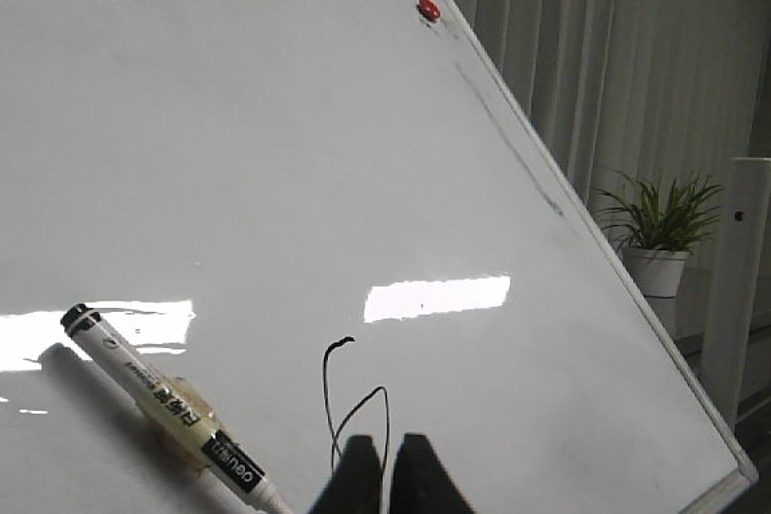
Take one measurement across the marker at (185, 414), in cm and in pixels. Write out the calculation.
Physical size ≈ 2.1 cm
Endpoints: (169, 432), (201, 398)
Size in the image = √((201 − 169)² + (432 − 398)²) = 47 px
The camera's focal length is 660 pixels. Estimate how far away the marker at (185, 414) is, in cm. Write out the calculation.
Depth = focal length × physical size / size in the image = 660 × 2.1 / 47 = 29.5 cm
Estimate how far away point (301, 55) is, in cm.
53.5
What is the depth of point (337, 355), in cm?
38.5
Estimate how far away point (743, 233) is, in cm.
65.3
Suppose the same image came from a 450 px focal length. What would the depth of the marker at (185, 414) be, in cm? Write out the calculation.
Depth = focal length × physical size / size in the image = 450 × 2.1 / 47 = 20.1 cm
